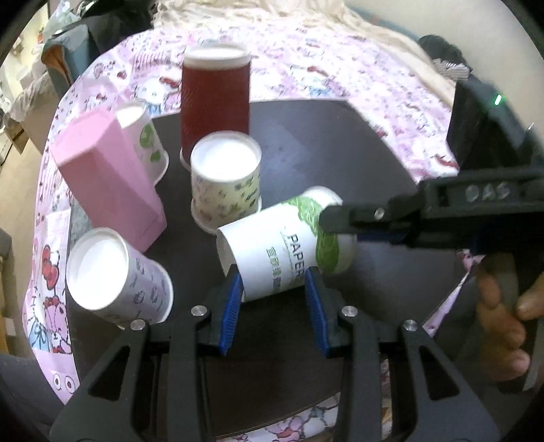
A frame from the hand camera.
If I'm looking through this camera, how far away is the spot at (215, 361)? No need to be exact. About 13cm
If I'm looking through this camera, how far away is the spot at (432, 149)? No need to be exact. About 32cm
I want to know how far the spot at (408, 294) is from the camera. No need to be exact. About 19cm
